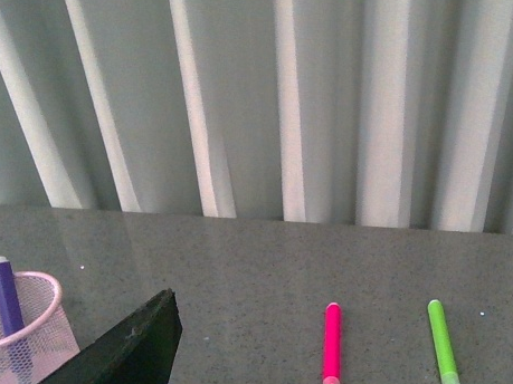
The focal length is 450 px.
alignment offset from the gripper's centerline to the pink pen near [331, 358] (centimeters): 0.4 right and 26.0 down
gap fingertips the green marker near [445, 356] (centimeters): 35.5
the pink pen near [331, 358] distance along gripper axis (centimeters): 21.0
